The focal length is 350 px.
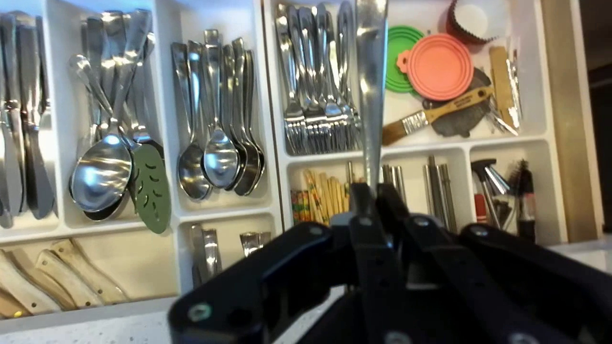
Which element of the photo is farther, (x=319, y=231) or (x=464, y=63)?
(x=464, y=63)

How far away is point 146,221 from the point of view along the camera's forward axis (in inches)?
15.52

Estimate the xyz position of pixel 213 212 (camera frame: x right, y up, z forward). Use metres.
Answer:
(-0.112, -0.047, 0.417)

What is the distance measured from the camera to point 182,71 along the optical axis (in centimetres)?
43.9

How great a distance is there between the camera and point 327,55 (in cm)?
46.0

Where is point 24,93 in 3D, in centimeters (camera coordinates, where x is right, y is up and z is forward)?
(-33.4, 9.3, 41.3)

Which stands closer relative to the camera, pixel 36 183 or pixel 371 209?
pixel 371 209

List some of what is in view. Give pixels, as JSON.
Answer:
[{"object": "slender silver metal fork", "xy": [373, 91]}]

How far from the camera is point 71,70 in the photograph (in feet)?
1.376

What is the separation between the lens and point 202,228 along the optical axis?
0.438 m

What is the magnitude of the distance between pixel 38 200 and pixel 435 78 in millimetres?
518

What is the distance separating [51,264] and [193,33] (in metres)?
0.324

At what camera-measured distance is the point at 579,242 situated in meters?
0.448

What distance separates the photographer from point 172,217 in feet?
1.308

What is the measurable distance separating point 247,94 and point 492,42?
1.138 ft

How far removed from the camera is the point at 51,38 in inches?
15.70

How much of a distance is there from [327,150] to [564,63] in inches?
13.00

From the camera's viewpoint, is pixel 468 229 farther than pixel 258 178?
No
